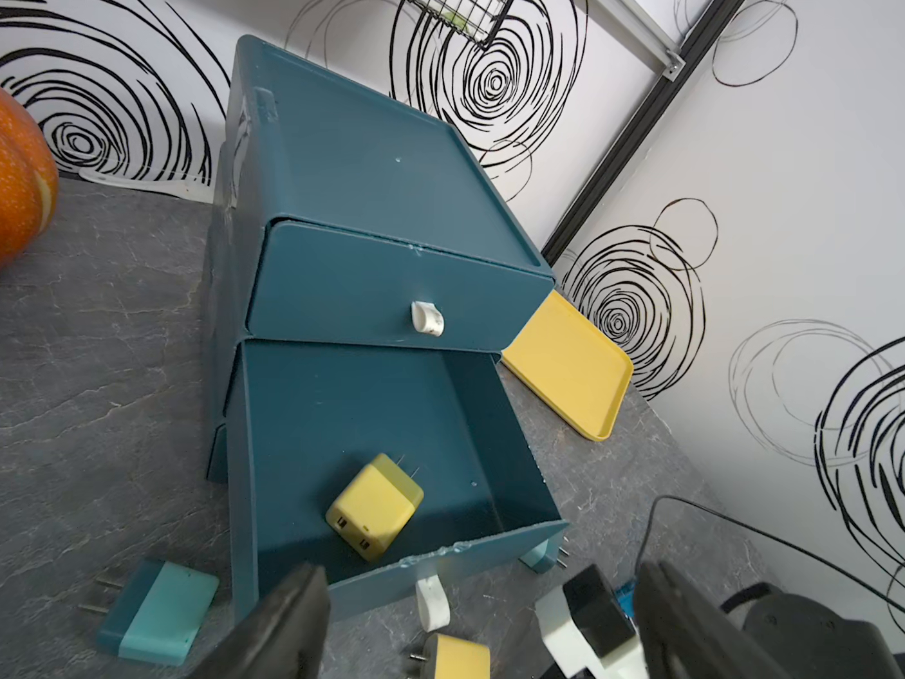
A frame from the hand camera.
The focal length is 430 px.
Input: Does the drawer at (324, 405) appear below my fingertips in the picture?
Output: Nope
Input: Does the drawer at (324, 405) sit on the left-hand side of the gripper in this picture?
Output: Yep
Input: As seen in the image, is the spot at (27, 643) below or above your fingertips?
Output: Below
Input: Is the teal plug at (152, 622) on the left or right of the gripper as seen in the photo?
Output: left
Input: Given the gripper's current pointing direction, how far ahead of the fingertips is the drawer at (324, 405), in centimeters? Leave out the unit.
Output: 19.5
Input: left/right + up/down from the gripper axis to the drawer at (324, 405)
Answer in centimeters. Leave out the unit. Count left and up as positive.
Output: (11.2, -9.5)
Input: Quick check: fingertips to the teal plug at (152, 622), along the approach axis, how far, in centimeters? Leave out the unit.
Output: 8.0
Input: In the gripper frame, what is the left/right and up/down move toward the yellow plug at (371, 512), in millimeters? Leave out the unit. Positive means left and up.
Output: (64, -114)
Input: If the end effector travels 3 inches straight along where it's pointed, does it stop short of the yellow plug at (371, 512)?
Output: Yep
